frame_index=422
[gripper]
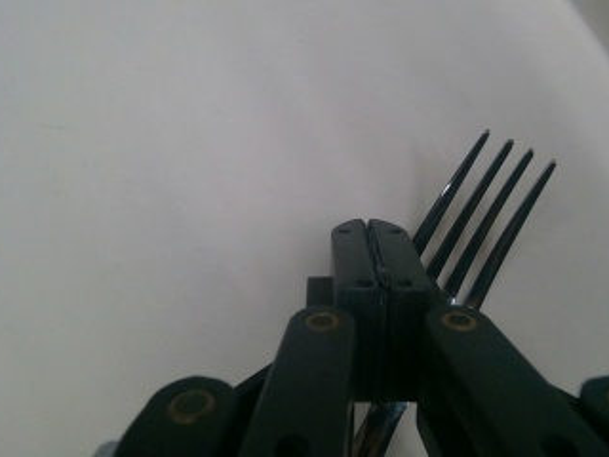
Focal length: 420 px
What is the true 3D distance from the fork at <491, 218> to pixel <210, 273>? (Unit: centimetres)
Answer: 8.0 centimeters.
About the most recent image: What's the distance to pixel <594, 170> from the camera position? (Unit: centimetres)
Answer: 11.0 centimeters.
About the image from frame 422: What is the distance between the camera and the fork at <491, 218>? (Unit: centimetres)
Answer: 11.2 centimeters.
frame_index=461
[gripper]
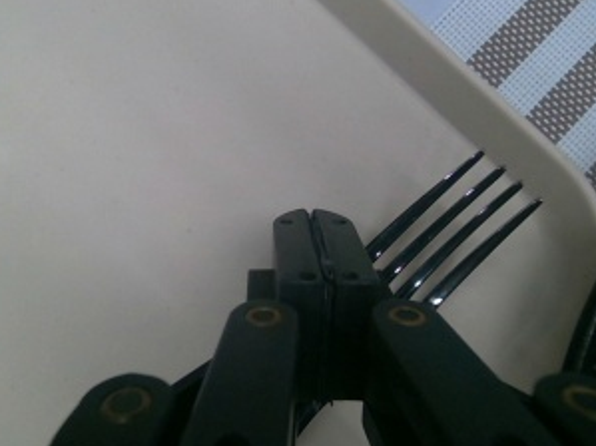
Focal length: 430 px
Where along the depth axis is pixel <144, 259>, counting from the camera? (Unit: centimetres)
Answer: 11.2 centimeters.
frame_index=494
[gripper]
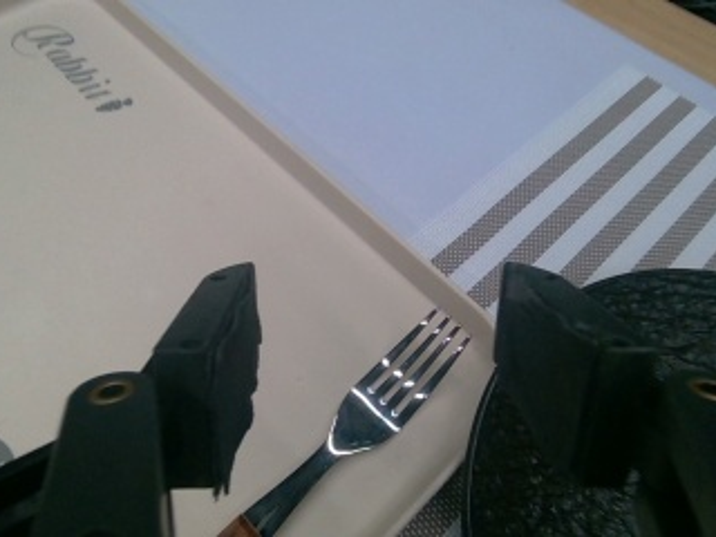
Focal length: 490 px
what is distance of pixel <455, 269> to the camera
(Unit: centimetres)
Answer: 23.3 centimeters.
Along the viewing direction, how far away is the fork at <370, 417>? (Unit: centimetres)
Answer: 19.4 centimeters.
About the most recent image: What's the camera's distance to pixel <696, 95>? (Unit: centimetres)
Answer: 30.6 centimeters.
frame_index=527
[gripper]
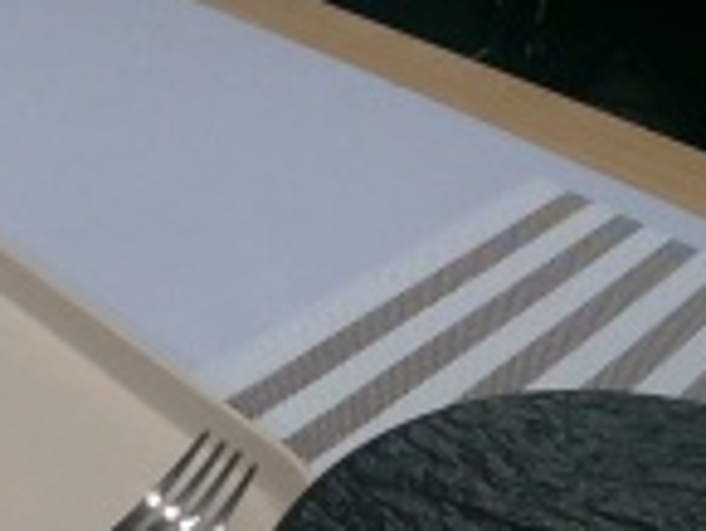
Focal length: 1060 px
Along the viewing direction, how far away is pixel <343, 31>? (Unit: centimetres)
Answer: 61.6 centimeters.
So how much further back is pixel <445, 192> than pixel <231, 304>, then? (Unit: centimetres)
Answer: 8.1 centimeters.
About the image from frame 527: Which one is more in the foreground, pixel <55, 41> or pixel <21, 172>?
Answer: Pixel <21, 172>.
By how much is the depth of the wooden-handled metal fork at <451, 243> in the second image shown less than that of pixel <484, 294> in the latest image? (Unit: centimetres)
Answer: 26.1 centimeters.
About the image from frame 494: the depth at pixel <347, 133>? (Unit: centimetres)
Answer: 27.4 centimeters.
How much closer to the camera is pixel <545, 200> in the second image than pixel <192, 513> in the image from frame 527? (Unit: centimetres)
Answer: 15.5 centimeters.
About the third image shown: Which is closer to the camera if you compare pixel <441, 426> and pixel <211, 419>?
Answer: Pixel <211, 419>.
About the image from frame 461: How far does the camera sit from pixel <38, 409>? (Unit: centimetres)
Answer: 10.6 centimeters.
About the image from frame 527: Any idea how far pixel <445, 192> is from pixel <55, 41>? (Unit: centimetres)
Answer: 22.4 centimeters.
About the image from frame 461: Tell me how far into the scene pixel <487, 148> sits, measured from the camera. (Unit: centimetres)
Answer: 11.7 centimeters.
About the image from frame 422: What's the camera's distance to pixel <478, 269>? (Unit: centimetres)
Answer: 11.0 centimeters.
